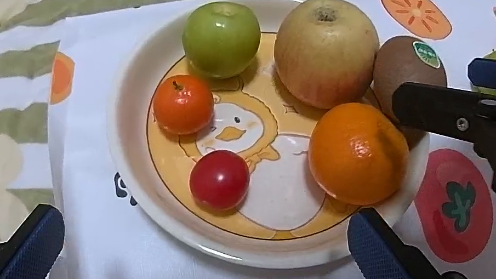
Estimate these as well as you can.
What is the depth value of the cherry tomato at (220, 175)? Round it. Say it as you would aloud. -> seventeen centimetres
Pick the farther one: the green apple at (220, 34) or the plate. -> the green apple
To grasp the green apple at (220, 34), what opening width is needed? Round it. Say it as you would aloud. -> five centimetres
Do you know how wide the cherry tomato at (220, 175) is? Round it. Say it as you would aloud. -> three centimetres
what is distance between the green apple at (220, 34) and the plate at (287, 225)
Round it. Say it as you would aloud. -> twelve centimetres
